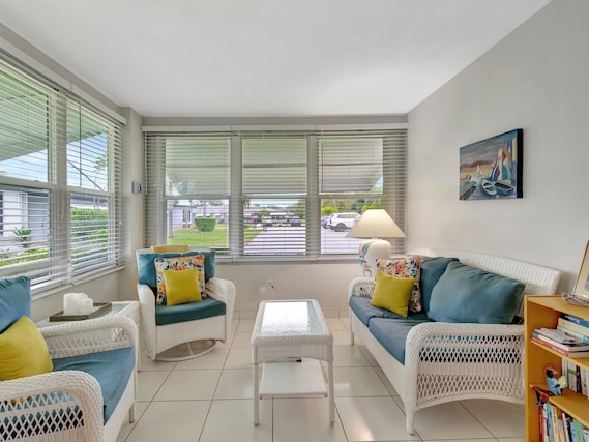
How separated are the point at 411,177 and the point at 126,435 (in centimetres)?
345

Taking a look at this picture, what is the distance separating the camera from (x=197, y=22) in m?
1.86

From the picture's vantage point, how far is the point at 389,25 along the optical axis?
76.8 inches

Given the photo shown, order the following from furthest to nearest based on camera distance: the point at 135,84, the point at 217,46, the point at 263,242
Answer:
the point at 263,242 > the point at 135,84 > the point at 217,46

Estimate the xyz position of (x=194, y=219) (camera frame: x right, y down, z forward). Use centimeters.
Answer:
(-122, -1, 365)

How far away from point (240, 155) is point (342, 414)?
2791mm

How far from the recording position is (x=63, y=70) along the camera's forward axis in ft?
7.82

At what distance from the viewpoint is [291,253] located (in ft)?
12.2

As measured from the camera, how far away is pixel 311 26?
1.94 m

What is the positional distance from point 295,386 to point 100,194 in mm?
2496

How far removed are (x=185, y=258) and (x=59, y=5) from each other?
1991 mm

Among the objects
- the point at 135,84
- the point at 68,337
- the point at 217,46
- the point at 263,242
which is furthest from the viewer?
the point at 263,242

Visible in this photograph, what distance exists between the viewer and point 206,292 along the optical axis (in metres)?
2.89

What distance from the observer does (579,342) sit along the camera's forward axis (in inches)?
55.8

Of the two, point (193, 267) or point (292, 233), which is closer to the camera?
point (193, 267)

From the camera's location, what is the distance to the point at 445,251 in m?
2.77

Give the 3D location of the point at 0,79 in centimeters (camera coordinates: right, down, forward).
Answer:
(-181, -87, 180)

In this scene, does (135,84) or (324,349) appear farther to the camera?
(135,84)

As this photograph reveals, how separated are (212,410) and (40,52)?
9.10ft

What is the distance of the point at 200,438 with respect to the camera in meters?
1.66

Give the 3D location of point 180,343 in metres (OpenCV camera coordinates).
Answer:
(-0.95, 1.01, 2.48)

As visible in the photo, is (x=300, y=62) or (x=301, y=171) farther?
(x=301, y=171)

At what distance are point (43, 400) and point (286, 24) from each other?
7.48 feet
